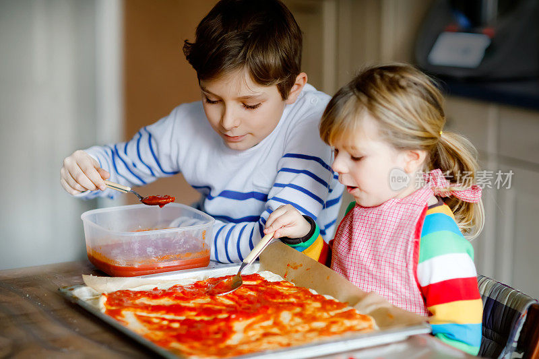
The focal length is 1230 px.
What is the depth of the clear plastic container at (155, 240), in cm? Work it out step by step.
Edges: (85, 244), (213, 229)
Physical span ≈ 17.6 cm
Span in pixels = sqrt((213 - 85)^2 + (244 - 229)^2) = 129 px
Depth = focal length * physical span / span in pixels = 1230 * 17.6 / 129 = 167.8 cm
